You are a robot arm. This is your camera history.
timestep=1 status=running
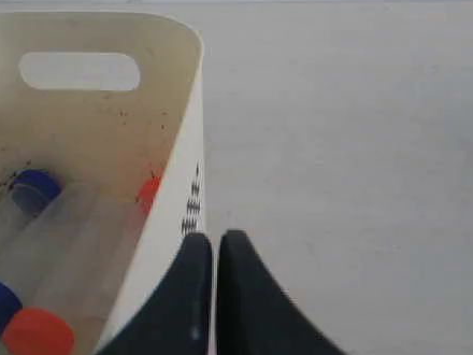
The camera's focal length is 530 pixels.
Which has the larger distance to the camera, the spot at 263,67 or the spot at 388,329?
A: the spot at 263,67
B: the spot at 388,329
A: the spot at 263,67

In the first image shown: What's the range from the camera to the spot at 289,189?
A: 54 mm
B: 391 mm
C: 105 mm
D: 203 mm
B: 391 mm

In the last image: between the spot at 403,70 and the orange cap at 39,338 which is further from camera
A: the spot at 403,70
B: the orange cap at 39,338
A: the spot at 403,70

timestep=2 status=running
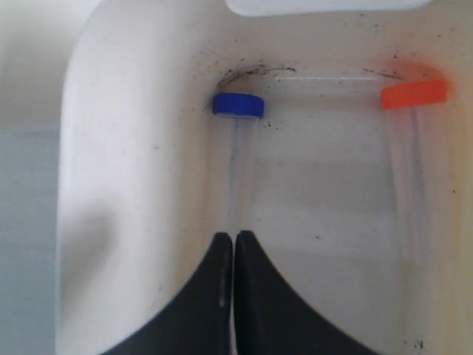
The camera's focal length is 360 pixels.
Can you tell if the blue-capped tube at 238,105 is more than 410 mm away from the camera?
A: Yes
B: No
B: No

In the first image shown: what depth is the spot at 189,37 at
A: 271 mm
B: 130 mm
A: 271 mm

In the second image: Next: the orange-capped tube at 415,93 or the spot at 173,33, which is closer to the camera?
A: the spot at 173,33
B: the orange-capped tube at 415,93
A: the spot at 173,33

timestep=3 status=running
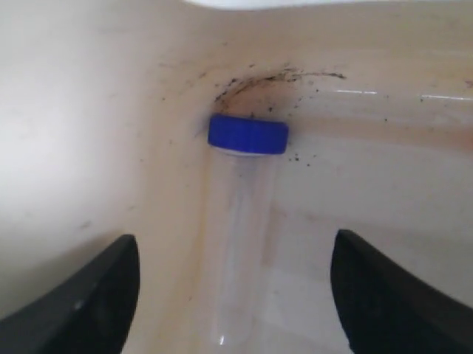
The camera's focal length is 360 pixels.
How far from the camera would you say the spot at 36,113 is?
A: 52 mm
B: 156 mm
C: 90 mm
C: 90 mm

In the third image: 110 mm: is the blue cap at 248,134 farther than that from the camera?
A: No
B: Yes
B: Yes

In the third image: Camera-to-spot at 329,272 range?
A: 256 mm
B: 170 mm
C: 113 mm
B: 170 mm

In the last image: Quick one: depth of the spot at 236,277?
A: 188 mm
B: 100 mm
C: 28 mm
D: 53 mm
A: 188 mm

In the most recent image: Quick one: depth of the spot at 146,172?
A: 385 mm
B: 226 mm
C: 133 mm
C: 133 mm

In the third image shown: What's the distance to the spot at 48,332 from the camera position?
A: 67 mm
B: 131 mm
A: 67 mm

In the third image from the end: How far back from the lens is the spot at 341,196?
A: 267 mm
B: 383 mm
B: 383 mm

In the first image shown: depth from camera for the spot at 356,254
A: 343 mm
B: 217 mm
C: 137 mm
A: 343 mm

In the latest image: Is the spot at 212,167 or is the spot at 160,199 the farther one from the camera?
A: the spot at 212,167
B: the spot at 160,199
A: the spot at 212,167

